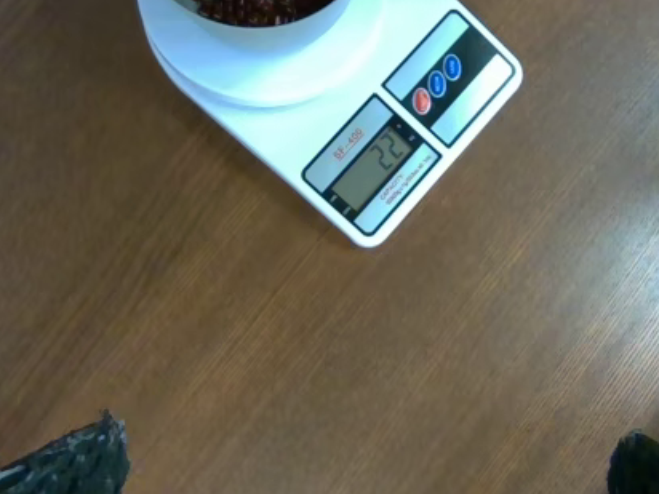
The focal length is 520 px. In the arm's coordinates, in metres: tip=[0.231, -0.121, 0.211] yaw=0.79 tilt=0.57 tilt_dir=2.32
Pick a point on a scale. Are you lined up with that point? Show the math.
Scale: pixel (355, 104)
Going straight down, the gripper lands at: (366, 370)
Error right in the picture ≈ -0.007 m
Error up in the picture ≈ 0.158 m
Picture right, in the arm's axes = (cos(yaw), sin(yaw)) = (cos(0.79), sin(0.79)) = (0.704, 0.710)
Picture up, in the arm's axes = (-sin(yaw), cos(yaw)) = (-0.710, 0.704)
Move = error right × picture right + error up × picture up = -0.007 × (0.704, 0.710) + 0.158 × (-0.710, 0.704) = (-0.117, 0.106) m
New position = tip + move = (0.231, -0.121) + (-0.117, 0.106) = (0.114, -0.015) m
Length of the move = √((-0.117)² + 0.106²) = 0.158 m
Lined up (within 0.02 m)? 0.158 ≥ 0.02, so no
